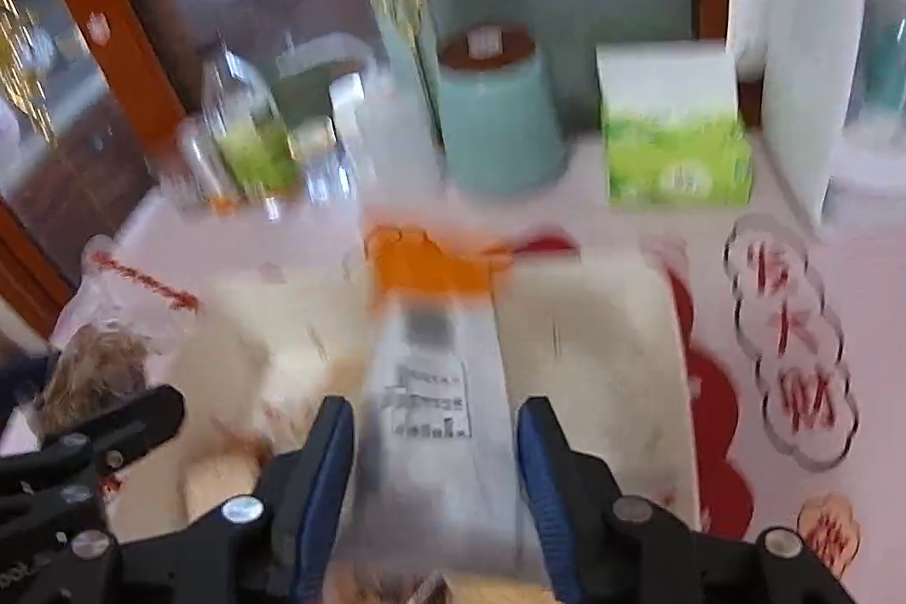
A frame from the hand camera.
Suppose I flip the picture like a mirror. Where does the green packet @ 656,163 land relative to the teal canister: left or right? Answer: left
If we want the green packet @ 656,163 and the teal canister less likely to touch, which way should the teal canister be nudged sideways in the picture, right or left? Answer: left
